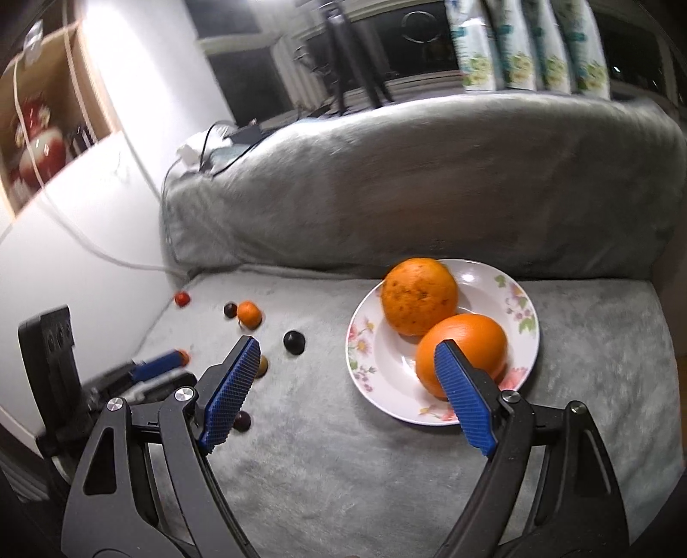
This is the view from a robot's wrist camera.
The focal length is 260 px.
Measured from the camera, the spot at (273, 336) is 32.3 cm away.
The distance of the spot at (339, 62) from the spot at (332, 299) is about 33.1 cm.
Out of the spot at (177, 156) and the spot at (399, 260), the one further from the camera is the spot at (177, 156).
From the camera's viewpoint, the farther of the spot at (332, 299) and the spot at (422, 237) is the spot at (332, 299).
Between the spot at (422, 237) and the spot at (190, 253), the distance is 44.2 cm.
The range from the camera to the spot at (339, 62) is 28.3 cm.
